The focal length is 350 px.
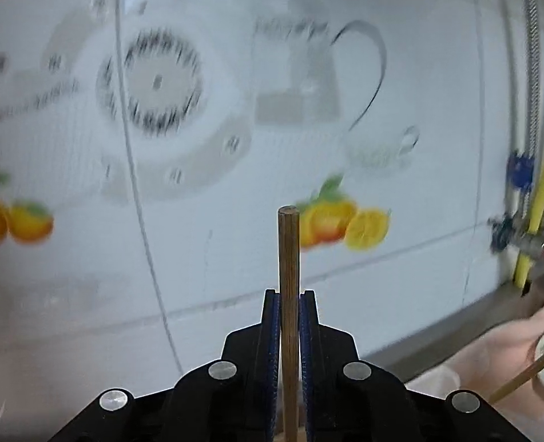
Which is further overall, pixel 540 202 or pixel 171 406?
pixel 540 202

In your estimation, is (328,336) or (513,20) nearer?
(328,336)

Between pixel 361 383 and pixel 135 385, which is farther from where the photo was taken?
pixel 135 385

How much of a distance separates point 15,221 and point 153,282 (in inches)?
4.24

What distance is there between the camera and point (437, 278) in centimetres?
34.8

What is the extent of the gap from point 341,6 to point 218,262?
21.1 cm

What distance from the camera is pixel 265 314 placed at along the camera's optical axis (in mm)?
107

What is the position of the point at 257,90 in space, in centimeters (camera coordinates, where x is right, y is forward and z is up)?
(-1.0, 22.3, 8.7)

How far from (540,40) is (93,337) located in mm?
588

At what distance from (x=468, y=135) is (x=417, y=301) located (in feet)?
0.592

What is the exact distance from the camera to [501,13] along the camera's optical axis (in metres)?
0.279

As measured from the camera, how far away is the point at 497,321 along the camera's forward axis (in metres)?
0.392

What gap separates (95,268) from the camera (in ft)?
0.719

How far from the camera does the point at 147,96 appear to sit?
0.655ft

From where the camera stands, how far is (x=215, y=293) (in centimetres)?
25.8

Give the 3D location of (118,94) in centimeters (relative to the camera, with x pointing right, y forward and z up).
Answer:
(-9.5, 19.3, 7.7)

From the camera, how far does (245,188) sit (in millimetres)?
242
